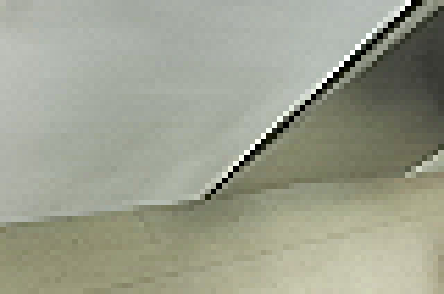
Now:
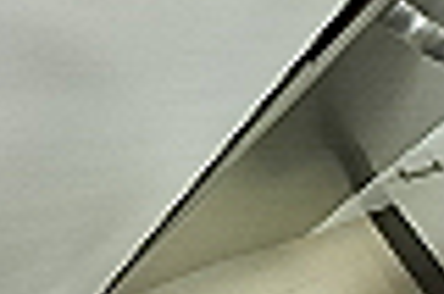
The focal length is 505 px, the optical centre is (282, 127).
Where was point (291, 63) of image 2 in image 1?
out of view
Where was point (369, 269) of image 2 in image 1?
out of view
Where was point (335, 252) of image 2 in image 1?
[429, 199]
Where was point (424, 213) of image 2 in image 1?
out of view
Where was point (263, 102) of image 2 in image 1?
out of view
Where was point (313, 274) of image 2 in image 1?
[405, 215]
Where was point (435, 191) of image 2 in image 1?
out of view
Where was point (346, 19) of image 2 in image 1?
out of view
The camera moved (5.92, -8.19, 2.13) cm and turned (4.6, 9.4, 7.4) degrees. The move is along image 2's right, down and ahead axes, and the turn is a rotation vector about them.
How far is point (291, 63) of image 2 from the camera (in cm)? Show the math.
Match in image 1: out of view, so can't triangulate
Depth by eye ≈ 51.8 cm
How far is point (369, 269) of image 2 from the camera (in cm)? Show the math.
Match in image 1: out of view, so can't triangulate
Depth by eye ≈ 154.4 cm
